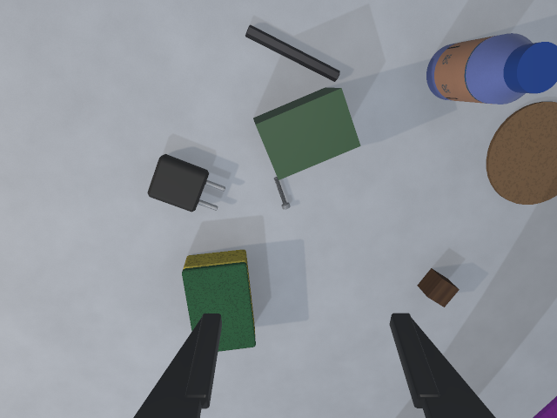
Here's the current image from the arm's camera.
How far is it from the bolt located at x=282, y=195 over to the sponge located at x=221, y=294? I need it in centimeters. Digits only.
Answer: 10.4
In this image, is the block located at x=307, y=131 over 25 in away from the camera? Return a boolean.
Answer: false
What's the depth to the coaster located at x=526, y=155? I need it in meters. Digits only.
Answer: 0.366
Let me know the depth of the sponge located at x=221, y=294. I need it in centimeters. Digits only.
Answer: 34.7
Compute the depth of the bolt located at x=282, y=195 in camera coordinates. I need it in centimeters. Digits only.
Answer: 35.5
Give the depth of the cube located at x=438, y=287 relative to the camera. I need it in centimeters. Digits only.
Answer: 37.9
